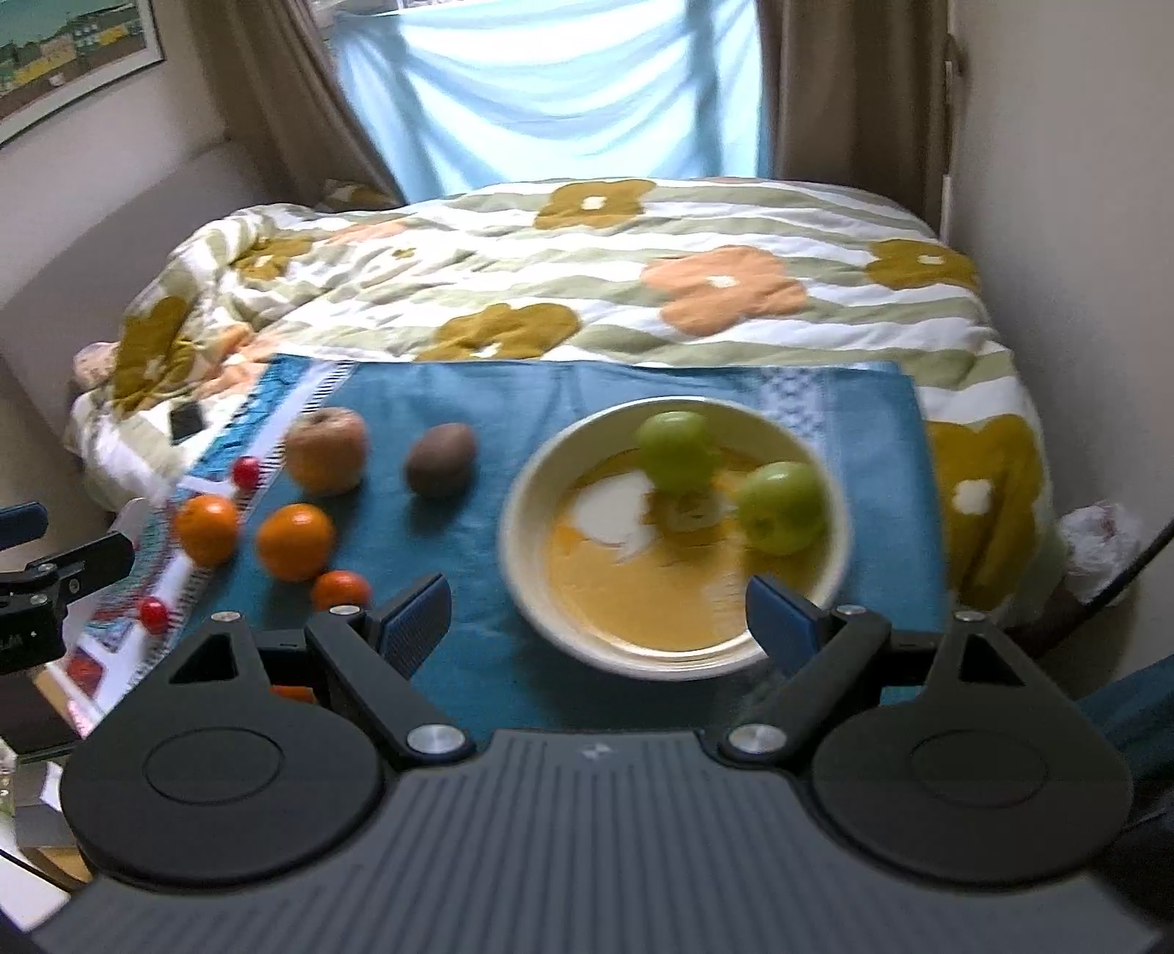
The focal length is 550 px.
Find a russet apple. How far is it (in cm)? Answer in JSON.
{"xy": [327, 459], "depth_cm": 36.2}
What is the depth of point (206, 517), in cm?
33.8
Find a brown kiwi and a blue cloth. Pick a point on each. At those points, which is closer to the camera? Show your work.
Brown kiwi: pixel (441, 470), depth ≈ 36.3 cm
Blue cloth: pixel (456, 676), depth ≈ 28.2 cm
Compare the depths: 28.2 < 36.3
Closer to the camera: blue cloth
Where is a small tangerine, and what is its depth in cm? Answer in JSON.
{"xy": [342, 591], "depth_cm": 30.1}
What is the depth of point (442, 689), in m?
0.28
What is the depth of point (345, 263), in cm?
112.5
